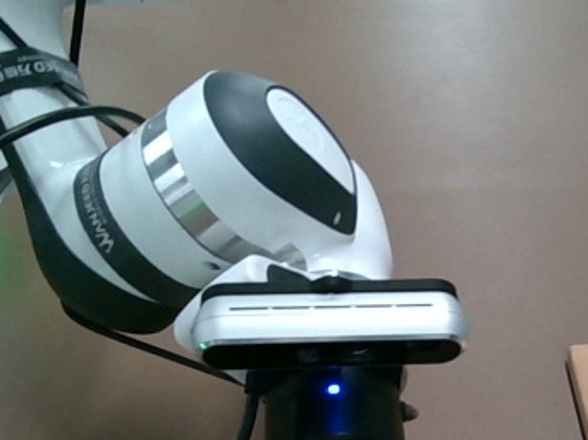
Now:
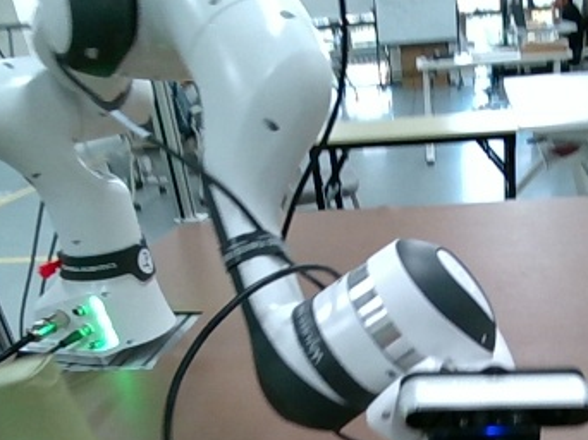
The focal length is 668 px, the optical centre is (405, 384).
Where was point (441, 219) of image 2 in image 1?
[349, 8]
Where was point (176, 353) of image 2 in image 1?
hidden
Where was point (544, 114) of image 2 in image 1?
out of view
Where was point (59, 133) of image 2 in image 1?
out of view
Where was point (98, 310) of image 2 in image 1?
out of view
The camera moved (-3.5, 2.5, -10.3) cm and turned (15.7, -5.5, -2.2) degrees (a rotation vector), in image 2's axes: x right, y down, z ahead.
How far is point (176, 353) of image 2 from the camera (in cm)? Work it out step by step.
In image 1: hidden, so can't triangulate
Estimated depth: about 97.0 cm
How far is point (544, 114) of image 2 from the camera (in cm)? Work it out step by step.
In image 1: out of view, so can't triangulate
Estimated depth: about 259.1 cm
